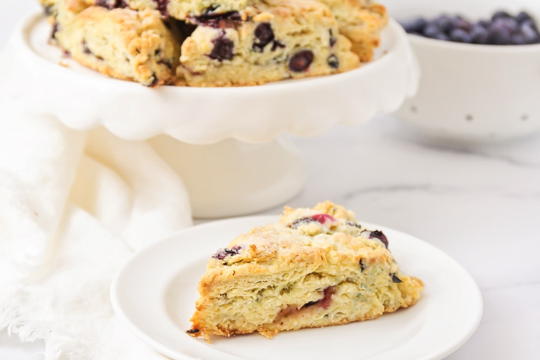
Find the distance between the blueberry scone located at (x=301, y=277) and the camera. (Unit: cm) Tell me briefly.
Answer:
The depth of the blueberry scone located at (x=301, y=277) is 51.5 cm.
